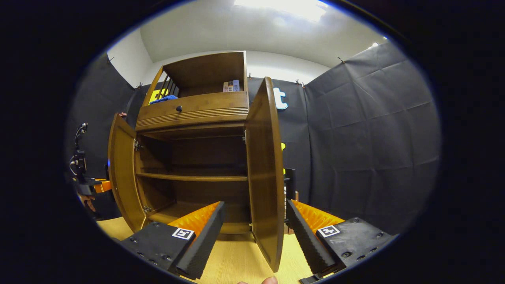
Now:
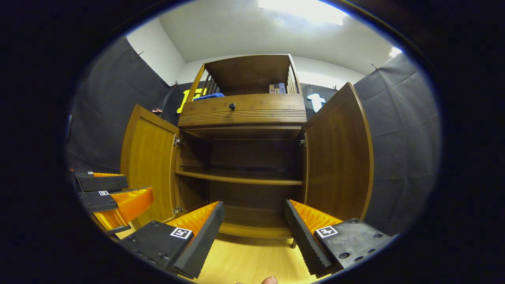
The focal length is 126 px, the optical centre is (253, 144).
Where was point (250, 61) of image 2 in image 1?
[205, 60]
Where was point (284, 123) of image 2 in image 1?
[227, 121]
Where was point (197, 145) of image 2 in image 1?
[156, 147]
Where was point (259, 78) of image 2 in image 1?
[216, 76]
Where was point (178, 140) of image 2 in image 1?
[136, 144]
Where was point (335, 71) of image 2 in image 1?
[300, 65]
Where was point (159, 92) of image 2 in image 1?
[124, 95]
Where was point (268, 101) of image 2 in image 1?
[212, 101]
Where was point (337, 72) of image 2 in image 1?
[302, 66]
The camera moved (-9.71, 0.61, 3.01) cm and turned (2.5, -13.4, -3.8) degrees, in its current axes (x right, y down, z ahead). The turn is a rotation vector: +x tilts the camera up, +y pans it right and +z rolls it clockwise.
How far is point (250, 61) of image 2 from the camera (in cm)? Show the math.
In image 1: (205, 60)
Lens distortion: too large to triangulate
Depth ≈ 64.0 cm
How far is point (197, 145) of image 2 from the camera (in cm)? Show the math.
In image 1: (156, 147)
Lens distortion: too large to triangulate
Depth ≈ 63.2 cm
